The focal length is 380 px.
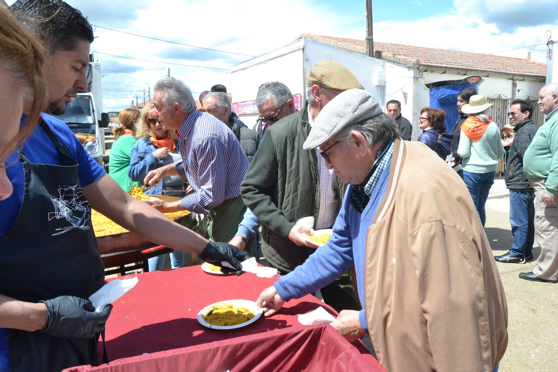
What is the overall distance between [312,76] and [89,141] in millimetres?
8699

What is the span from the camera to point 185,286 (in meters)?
2.09

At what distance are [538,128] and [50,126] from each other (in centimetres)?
521

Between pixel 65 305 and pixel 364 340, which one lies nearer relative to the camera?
pixel 65 305

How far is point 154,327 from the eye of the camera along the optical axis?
5.41 feet

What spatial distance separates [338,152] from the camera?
1.57 meters

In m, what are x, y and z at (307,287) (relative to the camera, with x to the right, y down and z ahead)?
(0.14, 0.49, 1.84)

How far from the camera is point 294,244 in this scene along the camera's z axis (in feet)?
8.62

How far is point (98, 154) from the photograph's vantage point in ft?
32.8

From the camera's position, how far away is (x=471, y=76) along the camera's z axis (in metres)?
13.5

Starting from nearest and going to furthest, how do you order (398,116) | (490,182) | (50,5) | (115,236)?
(50,5) < (115,236) < (490,182) < (398,116)

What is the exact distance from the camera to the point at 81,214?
132cm

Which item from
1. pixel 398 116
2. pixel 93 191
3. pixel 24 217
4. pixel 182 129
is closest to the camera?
pixel 24 217

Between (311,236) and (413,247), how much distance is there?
3.75ft

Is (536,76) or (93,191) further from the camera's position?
(536,76)

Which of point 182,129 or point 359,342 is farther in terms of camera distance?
point 182,129

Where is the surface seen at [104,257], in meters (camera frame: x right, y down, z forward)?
(-1.20, 0.49, 2.61)

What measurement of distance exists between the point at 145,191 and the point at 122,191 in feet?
8.73

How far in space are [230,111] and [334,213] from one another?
3086 millimetres

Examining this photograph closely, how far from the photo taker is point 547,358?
3137 mm

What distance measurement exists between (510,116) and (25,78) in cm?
642

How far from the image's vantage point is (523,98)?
15.3 meters

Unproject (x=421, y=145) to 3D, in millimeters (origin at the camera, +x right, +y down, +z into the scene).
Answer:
(603, -172, 1603)
